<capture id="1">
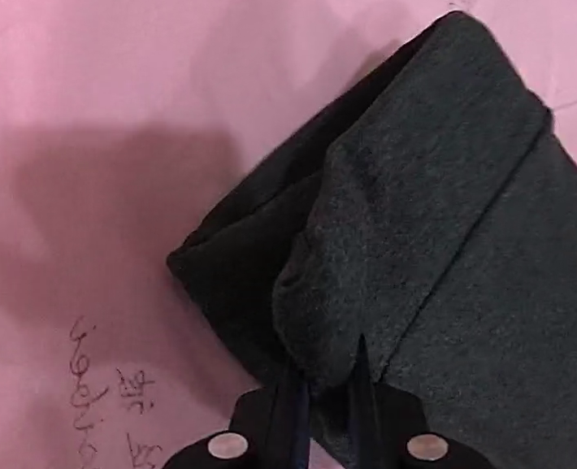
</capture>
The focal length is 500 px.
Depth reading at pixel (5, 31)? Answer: ~6.1 in
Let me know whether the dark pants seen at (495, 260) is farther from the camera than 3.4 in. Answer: yes
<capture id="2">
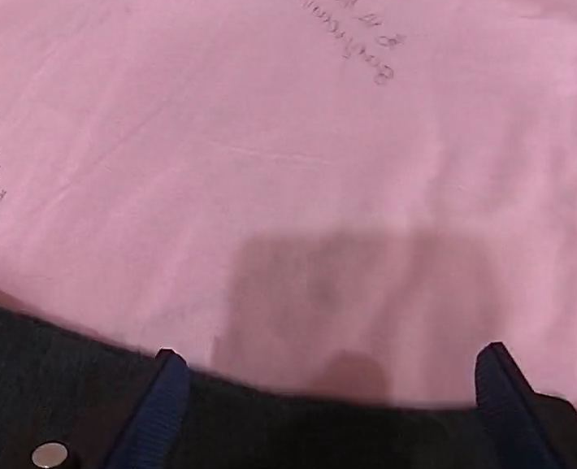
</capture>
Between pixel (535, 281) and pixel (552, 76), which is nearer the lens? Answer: pixel (535, 281)
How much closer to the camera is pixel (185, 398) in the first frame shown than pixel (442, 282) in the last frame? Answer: 1.0 in
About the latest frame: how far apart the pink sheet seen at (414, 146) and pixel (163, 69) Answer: ~5.4 in
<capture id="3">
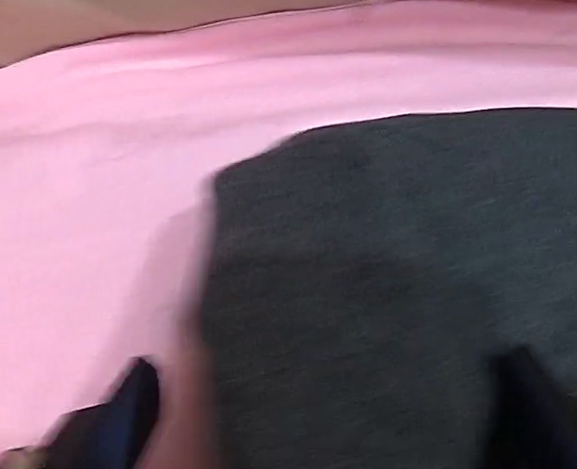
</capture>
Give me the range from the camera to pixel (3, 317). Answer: ~7.4 in
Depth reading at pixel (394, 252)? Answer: ~5.8 in
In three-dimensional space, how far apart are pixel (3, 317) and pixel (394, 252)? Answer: ~6.4 in
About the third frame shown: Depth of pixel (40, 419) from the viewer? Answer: ~6.2 in
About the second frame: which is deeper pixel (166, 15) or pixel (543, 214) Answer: pixel (166, 15)
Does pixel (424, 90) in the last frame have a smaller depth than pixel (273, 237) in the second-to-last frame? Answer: no
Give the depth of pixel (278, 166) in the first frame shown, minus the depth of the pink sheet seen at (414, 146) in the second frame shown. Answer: -1.2 in
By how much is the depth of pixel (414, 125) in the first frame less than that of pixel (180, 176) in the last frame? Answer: 3.3 in
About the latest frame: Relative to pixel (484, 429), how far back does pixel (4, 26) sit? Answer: ~4.5 in
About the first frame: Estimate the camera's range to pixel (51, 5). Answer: ~6.5 in
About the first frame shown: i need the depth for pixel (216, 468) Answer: ~2.8 in
